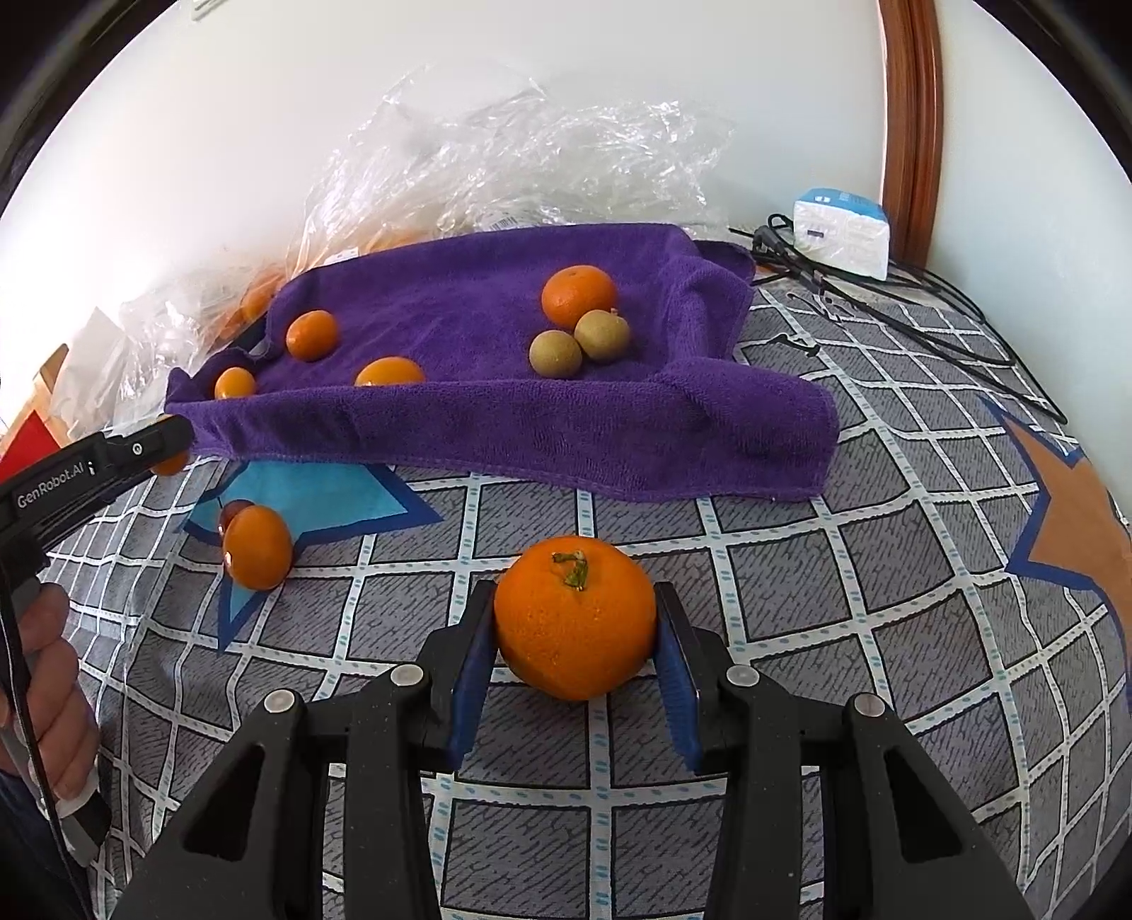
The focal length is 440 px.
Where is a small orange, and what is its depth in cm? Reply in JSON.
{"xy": [575, 605], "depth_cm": 9.5}
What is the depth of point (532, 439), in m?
0.155
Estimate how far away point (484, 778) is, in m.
0.096
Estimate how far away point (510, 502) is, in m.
0.161
